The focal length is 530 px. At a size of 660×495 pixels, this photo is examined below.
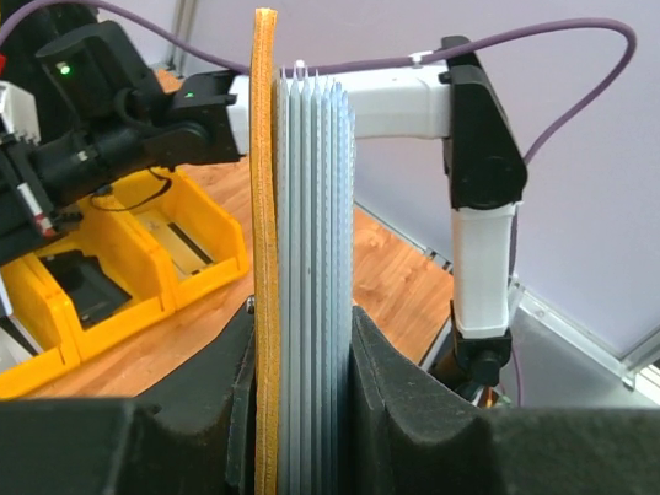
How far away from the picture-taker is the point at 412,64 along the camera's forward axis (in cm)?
42.4

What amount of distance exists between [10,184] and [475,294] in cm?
44.6

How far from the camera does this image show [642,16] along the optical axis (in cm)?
68.1

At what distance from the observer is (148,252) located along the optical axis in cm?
59.1

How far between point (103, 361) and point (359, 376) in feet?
1.777

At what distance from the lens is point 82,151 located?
44.8 centimetres

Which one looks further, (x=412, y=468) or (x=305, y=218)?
(x=305, y=218)

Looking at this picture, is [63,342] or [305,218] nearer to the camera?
[305,218]

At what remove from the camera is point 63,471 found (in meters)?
0.034

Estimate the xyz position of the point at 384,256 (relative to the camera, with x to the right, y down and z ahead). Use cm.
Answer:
(8.7, 1.4, 87.0)

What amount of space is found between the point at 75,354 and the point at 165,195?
10.73 inches

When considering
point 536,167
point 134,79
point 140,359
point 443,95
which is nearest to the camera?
point 443,95

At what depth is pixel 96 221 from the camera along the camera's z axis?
2.062 ft

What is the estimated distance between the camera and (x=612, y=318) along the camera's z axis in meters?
0.888

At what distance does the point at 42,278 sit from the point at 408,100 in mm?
391

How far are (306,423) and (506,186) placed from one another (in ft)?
1.266

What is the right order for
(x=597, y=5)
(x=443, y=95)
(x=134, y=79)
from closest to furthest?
(x=443, y=95) < (x=134, y=79) < (x=597, y=5)

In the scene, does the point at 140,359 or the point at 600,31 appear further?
the point at 600,31

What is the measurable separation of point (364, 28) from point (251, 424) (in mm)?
868

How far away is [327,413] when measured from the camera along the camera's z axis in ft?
0.308

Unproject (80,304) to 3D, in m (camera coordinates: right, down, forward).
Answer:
(-0.282, 0.064, 0.588)

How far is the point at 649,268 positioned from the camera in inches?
32.39

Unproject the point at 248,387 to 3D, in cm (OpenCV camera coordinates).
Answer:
(-1.4, 2.5, 9.3)
